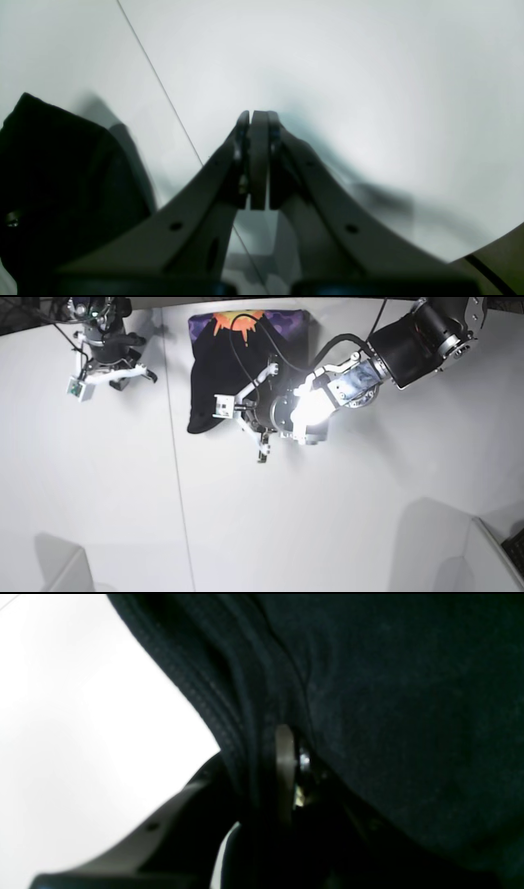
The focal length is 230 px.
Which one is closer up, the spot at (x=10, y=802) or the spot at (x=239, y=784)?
spot at (x=239, y=784)
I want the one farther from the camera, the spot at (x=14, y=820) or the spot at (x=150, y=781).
spot at (x=14, y=820)
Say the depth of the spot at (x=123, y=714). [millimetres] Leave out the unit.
137
